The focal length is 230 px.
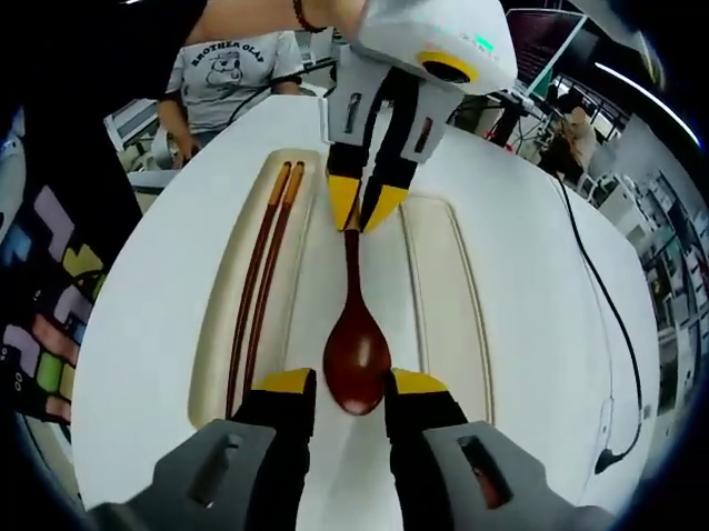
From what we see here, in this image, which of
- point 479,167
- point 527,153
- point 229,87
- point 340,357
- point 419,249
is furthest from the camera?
point 527,153

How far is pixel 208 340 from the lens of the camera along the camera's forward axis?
0.121m

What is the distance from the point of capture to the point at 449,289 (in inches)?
6.71

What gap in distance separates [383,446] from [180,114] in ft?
2.744

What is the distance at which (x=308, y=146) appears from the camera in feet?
0.806

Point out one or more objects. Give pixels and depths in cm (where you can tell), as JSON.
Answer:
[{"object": "grey printed shirt", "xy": [227, 71]}, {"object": "spoon bowl", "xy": [355, 360], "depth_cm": 12.3}, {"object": "laptop screen", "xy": [538, 32]}]

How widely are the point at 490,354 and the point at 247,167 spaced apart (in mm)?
286

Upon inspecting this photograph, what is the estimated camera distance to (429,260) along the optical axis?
18.2cm

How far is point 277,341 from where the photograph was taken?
13.6cm

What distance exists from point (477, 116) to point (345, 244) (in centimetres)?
221.8

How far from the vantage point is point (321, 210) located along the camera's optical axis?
0.194 meters

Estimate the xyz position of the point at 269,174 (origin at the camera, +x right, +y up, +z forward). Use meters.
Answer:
(-0.081, 0.087, 0.203)

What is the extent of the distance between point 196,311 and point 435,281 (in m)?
0.178

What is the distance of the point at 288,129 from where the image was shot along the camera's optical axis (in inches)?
10.42

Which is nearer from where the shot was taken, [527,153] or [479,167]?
[479,167]

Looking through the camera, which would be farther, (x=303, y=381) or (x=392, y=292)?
(x=392, y=292)

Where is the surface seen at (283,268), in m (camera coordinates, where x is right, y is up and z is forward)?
(-0.050, -0.002, 0.162)

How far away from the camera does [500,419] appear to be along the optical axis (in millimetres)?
120
